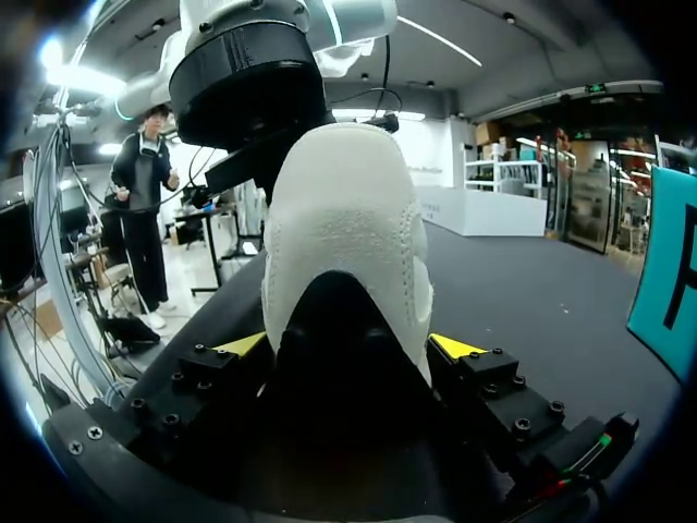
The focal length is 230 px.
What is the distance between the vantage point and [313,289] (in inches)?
3.02

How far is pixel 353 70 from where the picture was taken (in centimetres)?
339.4

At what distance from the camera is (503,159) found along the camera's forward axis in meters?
3.23

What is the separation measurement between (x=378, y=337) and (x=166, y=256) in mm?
4548

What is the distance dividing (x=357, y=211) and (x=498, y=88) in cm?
473.1

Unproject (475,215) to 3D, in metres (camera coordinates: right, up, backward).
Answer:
(0.268, 0.090, -0.438)

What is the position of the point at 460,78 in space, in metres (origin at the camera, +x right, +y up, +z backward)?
(2.198, 3.566, -3.190)

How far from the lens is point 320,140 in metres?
0.08

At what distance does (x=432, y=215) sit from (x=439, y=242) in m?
0.23

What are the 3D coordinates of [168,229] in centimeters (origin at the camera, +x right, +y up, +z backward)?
(-407.7, 62.3, -395.7)

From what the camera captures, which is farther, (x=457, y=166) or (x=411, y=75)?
(x=457, y=166)

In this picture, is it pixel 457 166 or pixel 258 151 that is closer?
pixel 258 151

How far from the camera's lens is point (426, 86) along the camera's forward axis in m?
3.84

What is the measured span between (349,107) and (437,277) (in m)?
4.80

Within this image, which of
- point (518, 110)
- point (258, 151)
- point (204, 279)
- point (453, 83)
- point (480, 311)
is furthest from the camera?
point (453, 83)

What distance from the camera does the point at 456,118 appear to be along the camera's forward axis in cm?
407.4

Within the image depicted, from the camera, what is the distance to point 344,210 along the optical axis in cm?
7.8

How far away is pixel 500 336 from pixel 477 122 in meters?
5.65

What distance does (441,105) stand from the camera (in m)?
4.00

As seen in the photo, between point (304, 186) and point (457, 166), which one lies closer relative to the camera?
point (304, 186)

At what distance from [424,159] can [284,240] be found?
4917 millimetres

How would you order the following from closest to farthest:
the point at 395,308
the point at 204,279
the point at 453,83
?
the point at 395,308, the point at 204,279, the point at 453,83

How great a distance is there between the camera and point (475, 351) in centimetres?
8.1
